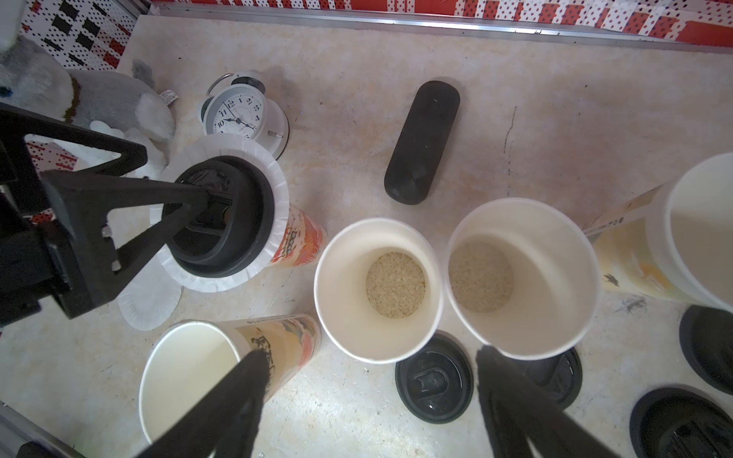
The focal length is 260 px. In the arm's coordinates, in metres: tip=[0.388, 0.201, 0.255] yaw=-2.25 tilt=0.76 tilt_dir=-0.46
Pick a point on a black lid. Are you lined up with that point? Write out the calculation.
Black lid: pixel (237, 221)
Spot straight below the gripper: (395, 338)
Offset right in the picture: about -0.105 m
Offset up in the picture: about 0.073 m
Picture right, in the arm's axes = (cos(yaw), sin(yaw)) = (cos(-2.25), sin(-2.25)) = (-0.628, -0.778)
Picture up, in the arm's axes = (-sin(yaw), cos(yaw)) = (0.778, -0.628)
Move = offset right * picture right + offset up * picture up = -0.105 * (-0.628, -0.778) + 0.073 * (0.778, -0.628) = (0.123, 0.036) m
New position = tip + move = (0.388, 0.201) + (0.123, 0.036) = (0.511, 0.237) m
Length of the move = sqrt(0.123^2 + 0.036^2) = 0.128 m
Lined up (within 0.02 m)? 0.128 >= 0.02, so no
